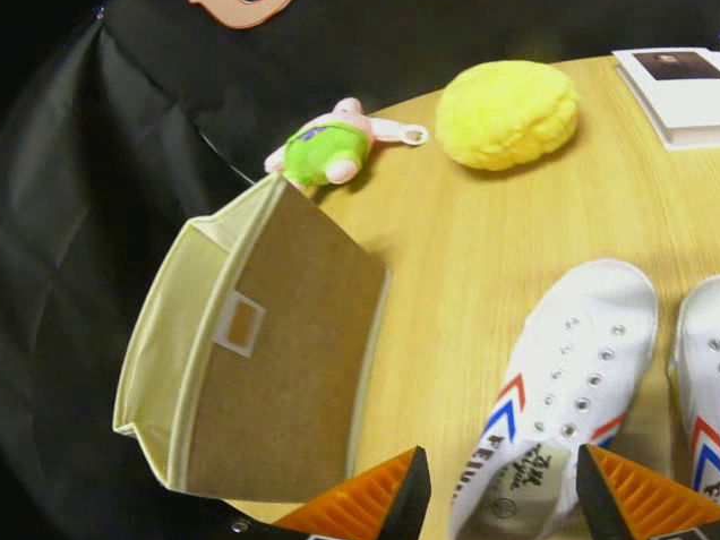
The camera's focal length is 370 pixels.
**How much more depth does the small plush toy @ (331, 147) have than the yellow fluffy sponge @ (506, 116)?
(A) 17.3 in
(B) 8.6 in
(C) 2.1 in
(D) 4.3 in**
B

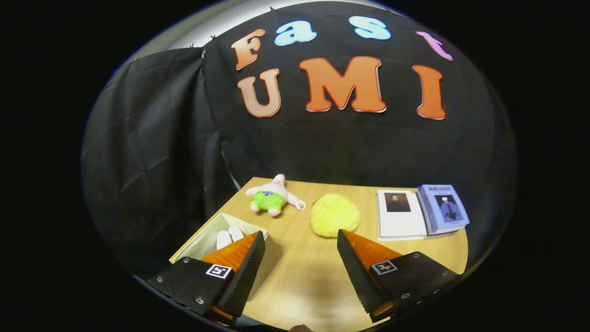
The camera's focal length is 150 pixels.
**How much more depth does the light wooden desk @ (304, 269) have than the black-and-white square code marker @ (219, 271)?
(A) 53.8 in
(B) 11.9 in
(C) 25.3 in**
B

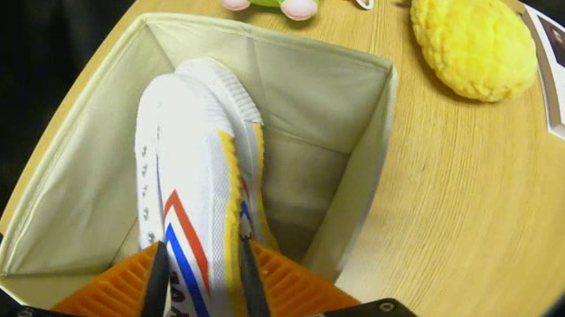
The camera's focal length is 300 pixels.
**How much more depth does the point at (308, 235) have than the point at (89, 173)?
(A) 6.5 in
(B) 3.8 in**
B

